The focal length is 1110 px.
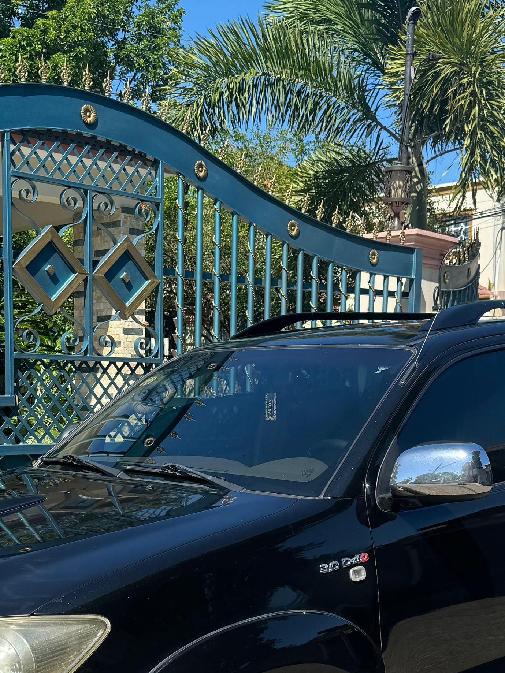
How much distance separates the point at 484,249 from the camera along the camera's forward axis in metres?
35.2

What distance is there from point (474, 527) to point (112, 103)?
431cm

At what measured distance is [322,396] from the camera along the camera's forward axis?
3701 mm

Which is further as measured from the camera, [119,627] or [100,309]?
[100,309]

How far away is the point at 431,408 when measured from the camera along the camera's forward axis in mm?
3578

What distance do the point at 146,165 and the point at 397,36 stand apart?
32.8 ft

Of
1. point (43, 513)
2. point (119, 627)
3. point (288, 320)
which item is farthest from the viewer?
point (288, 320)

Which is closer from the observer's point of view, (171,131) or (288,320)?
(288,320)

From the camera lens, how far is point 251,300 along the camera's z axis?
7549 mm

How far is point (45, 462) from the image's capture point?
4127 mm

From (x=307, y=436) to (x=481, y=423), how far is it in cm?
63

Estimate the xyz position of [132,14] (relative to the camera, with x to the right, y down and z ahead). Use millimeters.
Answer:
(-3586, -9451, 34566)

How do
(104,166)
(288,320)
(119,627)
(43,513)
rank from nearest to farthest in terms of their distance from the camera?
1. (119,627)
2. (43,513)
3. (288,320)
4. (104,166)

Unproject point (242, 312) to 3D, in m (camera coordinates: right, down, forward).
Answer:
(-0.08, -0.17, 8.43)

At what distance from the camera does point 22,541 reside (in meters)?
2.93

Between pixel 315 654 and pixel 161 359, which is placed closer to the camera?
pixel 315 654

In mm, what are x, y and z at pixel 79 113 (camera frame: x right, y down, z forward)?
(-1021, -1297, 6766)

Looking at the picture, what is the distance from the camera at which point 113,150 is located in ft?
23.1

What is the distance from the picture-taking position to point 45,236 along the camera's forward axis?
6594 mm

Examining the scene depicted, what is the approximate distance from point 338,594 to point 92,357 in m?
4.01

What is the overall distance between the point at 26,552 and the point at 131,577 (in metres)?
0.35

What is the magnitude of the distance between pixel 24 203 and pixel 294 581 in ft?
22.5

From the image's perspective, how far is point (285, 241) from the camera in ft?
26.4
